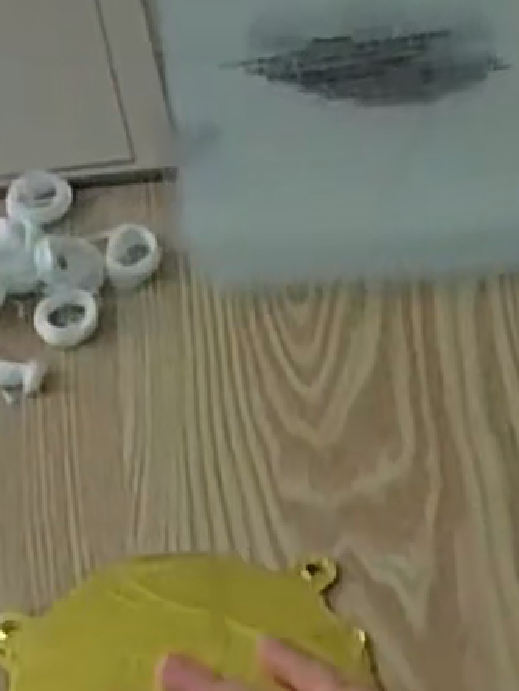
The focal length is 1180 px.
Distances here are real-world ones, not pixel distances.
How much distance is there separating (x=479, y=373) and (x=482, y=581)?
9.9cm

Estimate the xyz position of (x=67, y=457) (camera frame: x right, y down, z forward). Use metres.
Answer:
(-0.075, 0.044, 0.464)

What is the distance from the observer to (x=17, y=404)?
1.570ft

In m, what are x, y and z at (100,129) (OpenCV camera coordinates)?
(-0.073, -0.099, 0.574)

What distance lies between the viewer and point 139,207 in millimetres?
543

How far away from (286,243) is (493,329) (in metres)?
0.10

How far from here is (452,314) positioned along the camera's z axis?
51.4 centimetres

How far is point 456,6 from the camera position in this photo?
2.002ft

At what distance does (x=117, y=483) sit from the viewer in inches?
17.96

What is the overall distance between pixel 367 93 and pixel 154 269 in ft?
0.48

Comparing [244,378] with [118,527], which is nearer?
[118,527]

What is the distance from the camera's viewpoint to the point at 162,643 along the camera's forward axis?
40.6 cm

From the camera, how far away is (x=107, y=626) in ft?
1.35

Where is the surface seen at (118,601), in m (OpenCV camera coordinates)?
(-0.051, 0.092, 0.419)

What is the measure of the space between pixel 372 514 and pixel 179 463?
0.256 feet

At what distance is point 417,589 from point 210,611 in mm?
77

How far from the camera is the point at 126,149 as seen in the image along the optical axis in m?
0.56

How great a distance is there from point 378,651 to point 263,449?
0.318 ft

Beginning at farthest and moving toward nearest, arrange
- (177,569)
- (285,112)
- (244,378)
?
(285,112) → (244,378) → (177,569)

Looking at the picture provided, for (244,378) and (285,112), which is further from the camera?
(285,112)

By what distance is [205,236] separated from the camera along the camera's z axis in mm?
530

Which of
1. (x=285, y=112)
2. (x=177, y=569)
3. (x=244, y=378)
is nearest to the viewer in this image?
(x=177, y=569)
